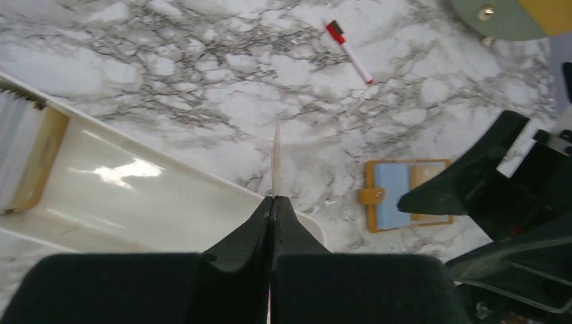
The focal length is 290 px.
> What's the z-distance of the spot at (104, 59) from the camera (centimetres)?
Around 30.3 centimeters.
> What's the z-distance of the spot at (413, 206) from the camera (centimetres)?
Around 25.4 centimeters.
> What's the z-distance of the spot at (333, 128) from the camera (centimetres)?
Around 41.0 centimeters.
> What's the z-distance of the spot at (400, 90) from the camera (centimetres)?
Around 46.5 centimeters.
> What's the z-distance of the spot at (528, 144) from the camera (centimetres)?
Around 59.8 centimeters.
